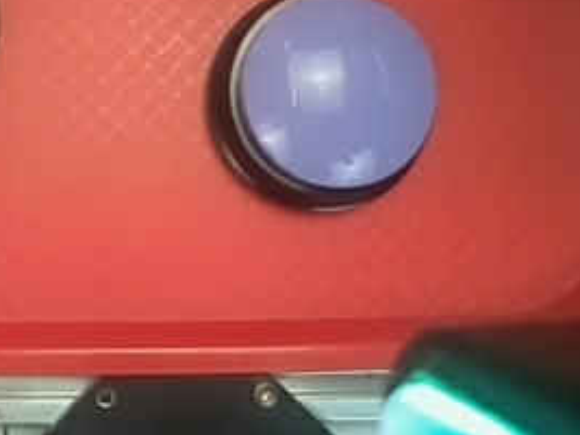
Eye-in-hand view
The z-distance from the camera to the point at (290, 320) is 11.6 inches.
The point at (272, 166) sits 10.3 inches from the camera.
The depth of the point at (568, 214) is 12.7 inches.
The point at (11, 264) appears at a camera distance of 10.5 inches.
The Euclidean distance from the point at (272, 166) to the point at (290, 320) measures 2.7 inches.
